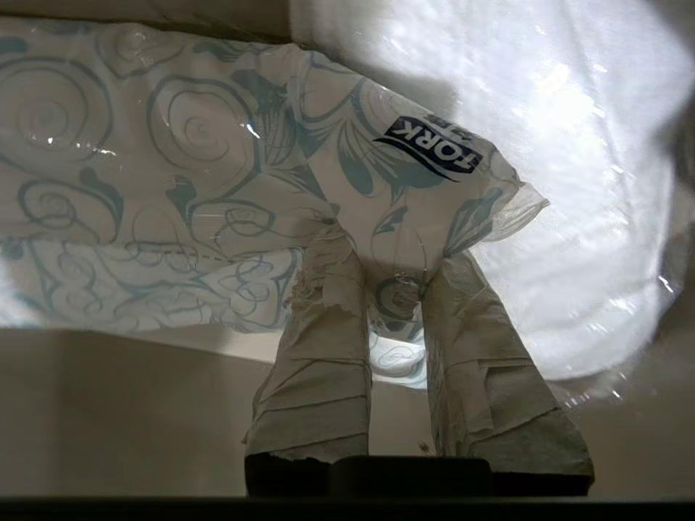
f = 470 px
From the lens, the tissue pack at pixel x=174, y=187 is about 18 cm away.
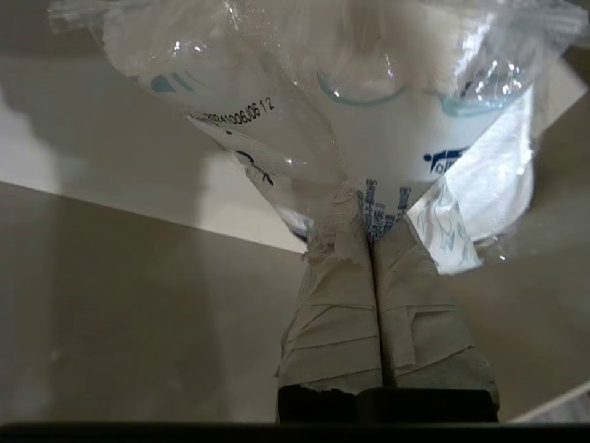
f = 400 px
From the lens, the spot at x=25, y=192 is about 23 cm away.
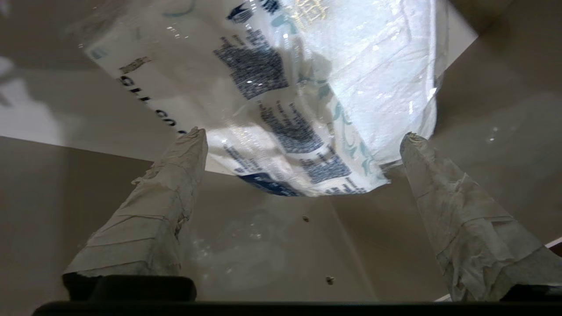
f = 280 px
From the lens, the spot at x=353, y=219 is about 31 cm away.
